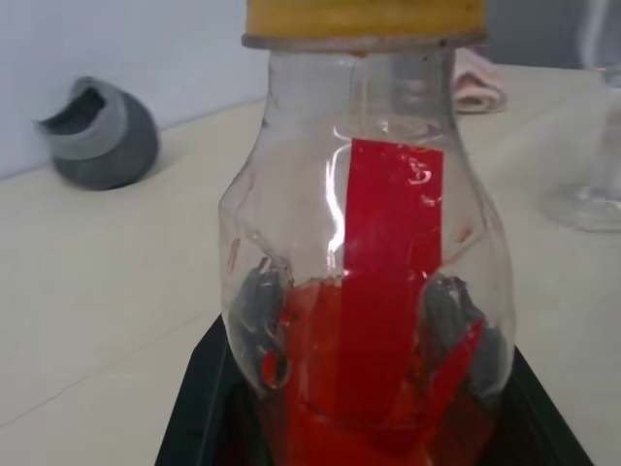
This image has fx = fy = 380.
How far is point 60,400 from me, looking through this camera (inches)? 8 inches
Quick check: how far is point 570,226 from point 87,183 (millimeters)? 453 millimeters
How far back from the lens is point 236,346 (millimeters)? 68 millimeters
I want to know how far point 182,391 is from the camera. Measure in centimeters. 6 centimeters
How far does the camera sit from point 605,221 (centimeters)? 27 centimeters
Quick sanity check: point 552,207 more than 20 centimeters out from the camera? Yes
